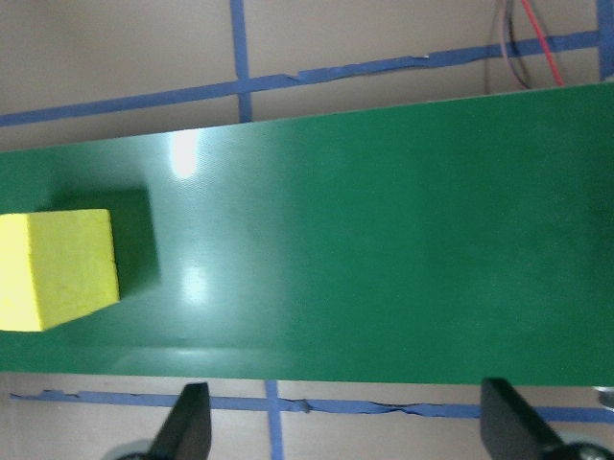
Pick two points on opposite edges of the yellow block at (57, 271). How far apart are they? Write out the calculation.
Actual size ≈ 6.3 cm
Edge pixels: (54, 211), (60, 324)
Size in pixels = √((60 − 54)² + (324 − 211)²) = 113 px
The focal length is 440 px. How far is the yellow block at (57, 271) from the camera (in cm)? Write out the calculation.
Distance = focal length × actual size / size in pixels = 440 × 6.3 / 113 = 24.5 cm
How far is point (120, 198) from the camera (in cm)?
27.8
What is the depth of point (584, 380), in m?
0.221
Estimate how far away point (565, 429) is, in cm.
29.3
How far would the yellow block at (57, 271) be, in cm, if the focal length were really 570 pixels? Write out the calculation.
Distance = focal length × actual size / size in pixels = 570 × 6.3 / 113 = 31.8 cm
